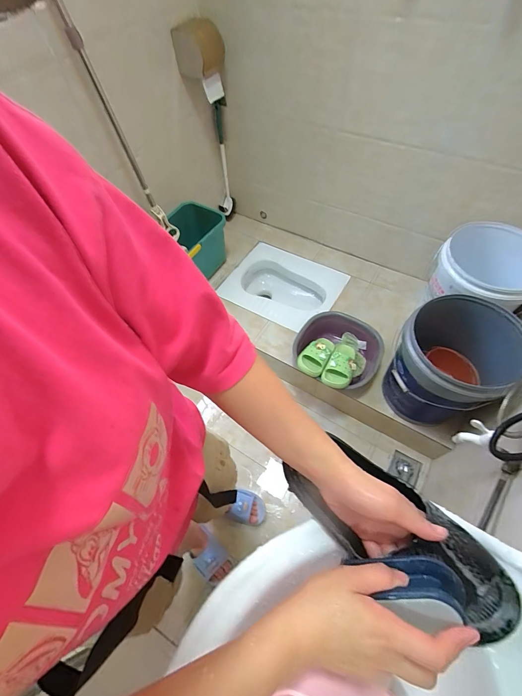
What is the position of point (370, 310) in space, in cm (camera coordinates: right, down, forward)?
(48.5, -16.6, 134.3)

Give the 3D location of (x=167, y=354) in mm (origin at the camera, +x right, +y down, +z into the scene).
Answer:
(-80, 5, 258)

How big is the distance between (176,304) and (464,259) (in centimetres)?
126.2

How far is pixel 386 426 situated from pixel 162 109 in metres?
1.432

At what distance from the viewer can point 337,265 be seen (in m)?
1.483

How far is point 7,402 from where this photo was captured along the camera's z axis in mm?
142

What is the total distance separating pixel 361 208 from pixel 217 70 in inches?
29.38

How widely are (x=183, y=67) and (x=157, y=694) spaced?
1540 mm

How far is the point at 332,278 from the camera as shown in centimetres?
145.8

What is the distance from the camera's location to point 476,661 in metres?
0.308

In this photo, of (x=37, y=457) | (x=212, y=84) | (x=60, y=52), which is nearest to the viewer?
(x=37, y=457)

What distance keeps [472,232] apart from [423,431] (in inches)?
27.75

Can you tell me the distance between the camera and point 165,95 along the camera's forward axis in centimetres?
108.8

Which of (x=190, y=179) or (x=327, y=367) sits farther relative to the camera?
(x=190, y=179)

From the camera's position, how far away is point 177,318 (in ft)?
0.830

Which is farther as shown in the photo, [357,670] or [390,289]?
[390,289]

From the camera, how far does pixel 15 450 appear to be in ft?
0.482

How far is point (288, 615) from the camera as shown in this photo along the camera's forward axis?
23.9cm

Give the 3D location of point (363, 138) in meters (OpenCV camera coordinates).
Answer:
(0.360, -0.734, 1.061)

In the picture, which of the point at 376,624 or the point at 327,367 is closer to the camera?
the point at 376,624

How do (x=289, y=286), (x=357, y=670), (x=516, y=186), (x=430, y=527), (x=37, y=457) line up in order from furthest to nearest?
(x=289, y=286) > (x=516, y=186) > (x=430, y=527) > (x=357, y=670) > (x=37, y=457)

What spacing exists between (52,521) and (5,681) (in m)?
0.082

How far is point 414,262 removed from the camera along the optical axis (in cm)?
135.3
